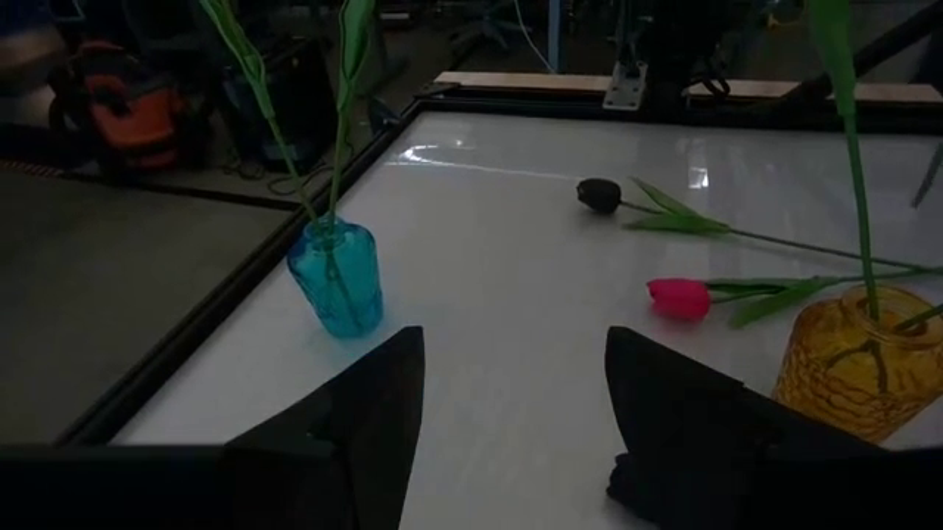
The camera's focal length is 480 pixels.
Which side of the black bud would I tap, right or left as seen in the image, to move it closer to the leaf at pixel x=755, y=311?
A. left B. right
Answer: A
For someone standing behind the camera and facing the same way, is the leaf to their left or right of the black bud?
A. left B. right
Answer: B
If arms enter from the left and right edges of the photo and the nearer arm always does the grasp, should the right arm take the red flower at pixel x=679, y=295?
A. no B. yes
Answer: B
